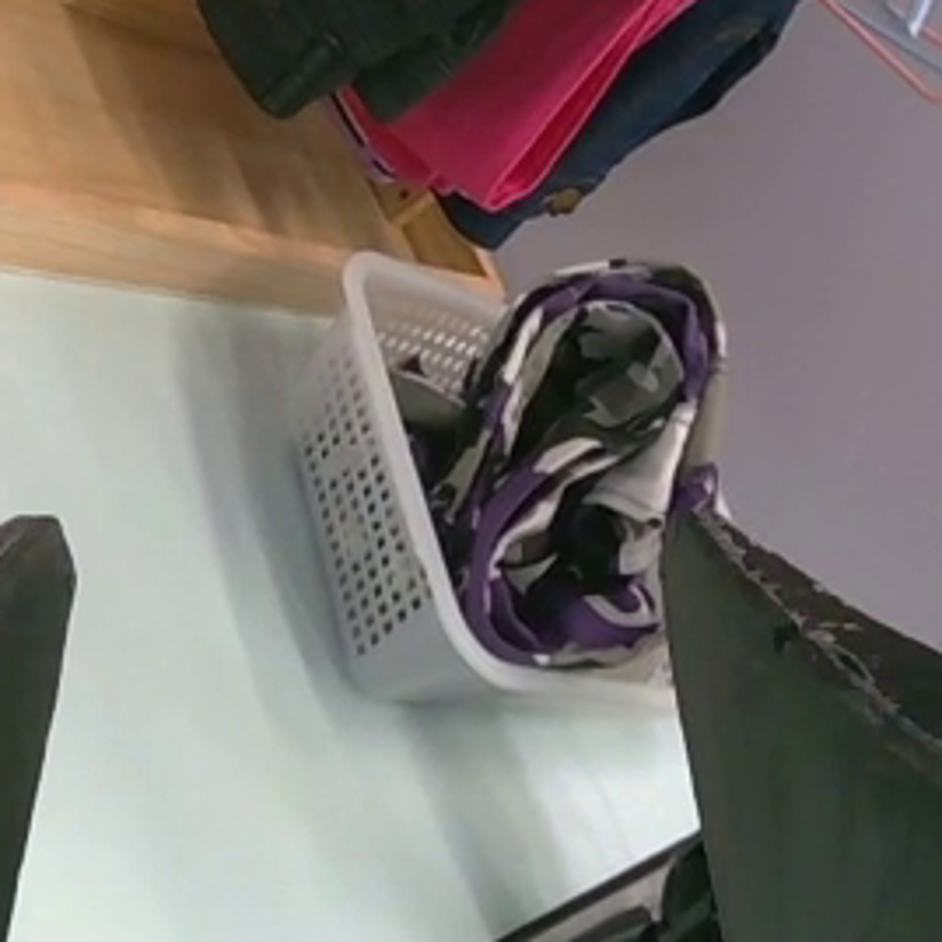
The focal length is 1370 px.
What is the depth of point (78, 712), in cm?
60.1
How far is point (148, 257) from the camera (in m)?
0.765
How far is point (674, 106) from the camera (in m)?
0.875
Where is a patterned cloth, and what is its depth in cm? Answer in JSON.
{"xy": [583, 428], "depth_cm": 71.8}
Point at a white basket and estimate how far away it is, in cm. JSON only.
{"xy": [411, 646], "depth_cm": 69.3}
